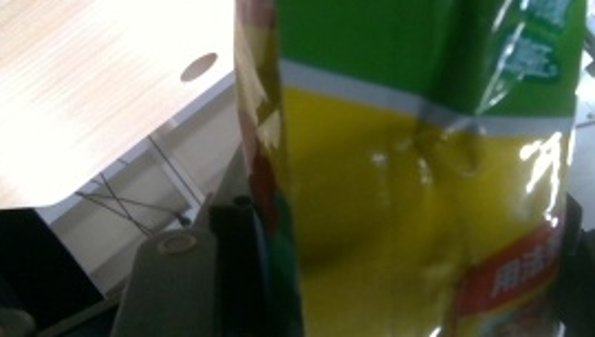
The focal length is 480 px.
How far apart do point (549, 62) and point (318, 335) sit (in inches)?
1.85

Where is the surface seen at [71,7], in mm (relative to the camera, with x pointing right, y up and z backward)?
(-159, 114, -339)

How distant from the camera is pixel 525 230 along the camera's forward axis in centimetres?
6.5

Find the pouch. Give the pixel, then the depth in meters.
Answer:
(413,157), 0.060 meters

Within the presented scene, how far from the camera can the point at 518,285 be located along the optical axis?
0.223ft

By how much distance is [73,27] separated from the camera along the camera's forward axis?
363 mm

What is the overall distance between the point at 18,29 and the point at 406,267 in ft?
1.14

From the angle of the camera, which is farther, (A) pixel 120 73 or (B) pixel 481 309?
(A) pixel 120 73

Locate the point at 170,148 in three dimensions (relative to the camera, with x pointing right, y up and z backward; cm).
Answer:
(-47.9, 7.8, -185.9)

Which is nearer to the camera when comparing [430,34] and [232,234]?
[430,34]

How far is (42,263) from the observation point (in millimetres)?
1395

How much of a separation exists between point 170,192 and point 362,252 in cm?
187.1

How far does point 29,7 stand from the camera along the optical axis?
314 millimetres

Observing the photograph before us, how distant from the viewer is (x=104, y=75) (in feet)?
1.51

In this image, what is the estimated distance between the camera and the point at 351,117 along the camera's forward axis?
0.186 feet

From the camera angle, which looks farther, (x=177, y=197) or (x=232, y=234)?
(x=177, y=197)

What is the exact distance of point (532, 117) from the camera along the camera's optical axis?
0.06m

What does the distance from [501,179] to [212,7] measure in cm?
45.2
